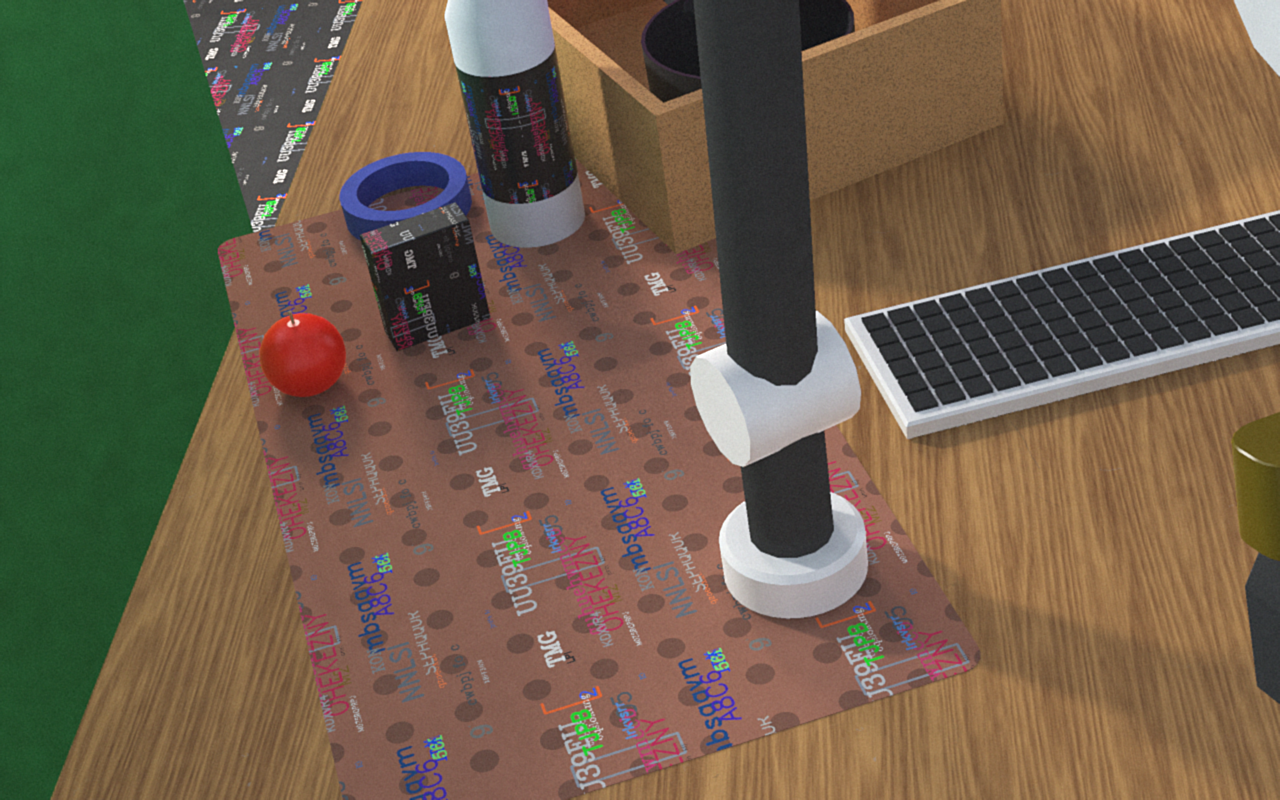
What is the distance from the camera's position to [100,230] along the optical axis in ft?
6.703

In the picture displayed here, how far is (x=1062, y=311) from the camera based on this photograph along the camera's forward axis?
132.3 centimetres

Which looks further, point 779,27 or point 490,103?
point 490,103

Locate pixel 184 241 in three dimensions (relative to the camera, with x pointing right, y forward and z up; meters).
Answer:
(-0.536, 2.284, 0.187)

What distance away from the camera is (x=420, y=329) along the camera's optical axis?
1418mm

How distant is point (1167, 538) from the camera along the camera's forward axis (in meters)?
1.159

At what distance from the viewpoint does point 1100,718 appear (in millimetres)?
1056

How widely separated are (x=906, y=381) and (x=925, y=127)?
0.316 metres

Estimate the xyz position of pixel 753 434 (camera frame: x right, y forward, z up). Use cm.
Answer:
(6.2, 105.6, -1.9)

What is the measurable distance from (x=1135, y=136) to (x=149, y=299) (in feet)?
3.743

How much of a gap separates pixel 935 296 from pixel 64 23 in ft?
3.479

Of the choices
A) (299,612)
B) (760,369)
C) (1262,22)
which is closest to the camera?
(1262,22)

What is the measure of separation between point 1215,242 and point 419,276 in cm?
56.4

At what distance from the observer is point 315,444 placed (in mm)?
1345

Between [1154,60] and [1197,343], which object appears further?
[1154,60]

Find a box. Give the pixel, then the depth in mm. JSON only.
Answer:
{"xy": [426, 276], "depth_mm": 1396}

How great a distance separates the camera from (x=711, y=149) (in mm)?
975

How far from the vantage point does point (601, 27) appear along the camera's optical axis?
1.783 m
